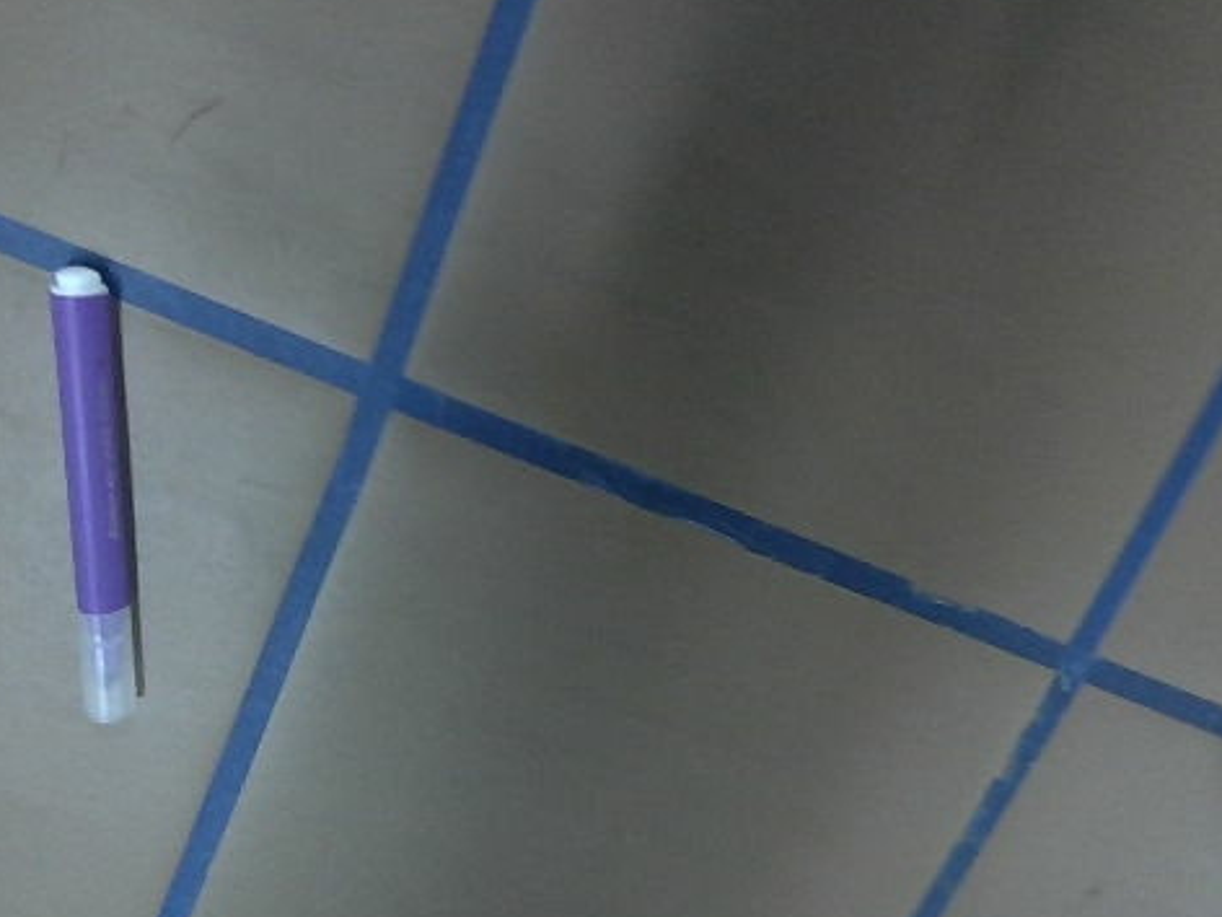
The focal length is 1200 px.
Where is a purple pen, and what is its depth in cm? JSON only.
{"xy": [81, 301], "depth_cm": 33.0}
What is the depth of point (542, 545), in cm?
36.7
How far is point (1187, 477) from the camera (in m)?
0.375
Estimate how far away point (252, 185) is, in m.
0.328
